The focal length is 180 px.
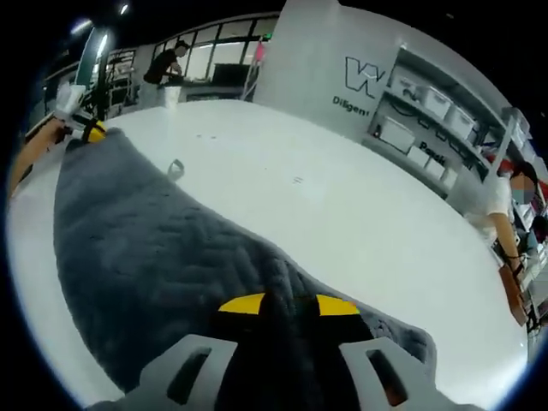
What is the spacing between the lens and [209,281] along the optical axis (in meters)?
0.118

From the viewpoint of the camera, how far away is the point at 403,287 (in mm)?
167

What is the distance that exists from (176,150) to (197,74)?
4.676 meters

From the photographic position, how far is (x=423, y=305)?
150 millimetres

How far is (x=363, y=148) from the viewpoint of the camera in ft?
2.231

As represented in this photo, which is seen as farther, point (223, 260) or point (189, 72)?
point (189, 72)

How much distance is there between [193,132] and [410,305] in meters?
0.488

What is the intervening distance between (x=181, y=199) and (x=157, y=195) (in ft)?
0.103

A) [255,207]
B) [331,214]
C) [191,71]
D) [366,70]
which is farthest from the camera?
[191,71]

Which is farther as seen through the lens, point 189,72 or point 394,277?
point 189,72

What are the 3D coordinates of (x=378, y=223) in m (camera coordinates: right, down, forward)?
(0.148, 0.016, 0.253)

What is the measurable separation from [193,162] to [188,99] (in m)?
2.145

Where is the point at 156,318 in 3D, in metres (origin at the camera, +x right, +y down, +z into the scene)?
(-0.079, 0.066, 0.078)

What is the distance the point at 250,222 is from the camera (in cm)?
18.5

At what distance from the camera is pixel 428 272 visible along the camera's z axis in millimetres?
197

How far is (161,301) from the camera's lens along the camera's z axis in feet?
0.294

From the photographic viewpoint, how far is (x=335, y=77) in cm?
181.1

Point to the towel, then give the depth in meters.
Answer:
[145, 248], 0.117 meters
